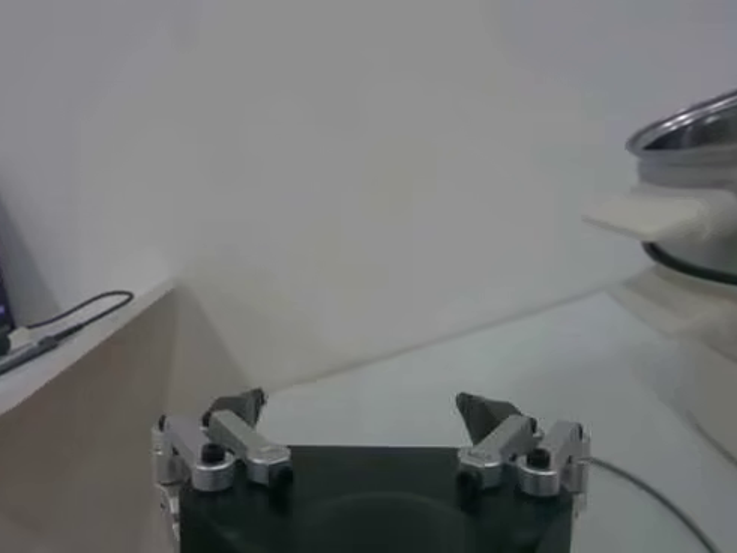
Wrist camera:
true distance point (379, 338) to point (613, 107):
406 millimetres
lens-to-point (379, 338) distance:
685 millimetres
more distant: point (240, 193) or point (647, 274):
point (240, 193)
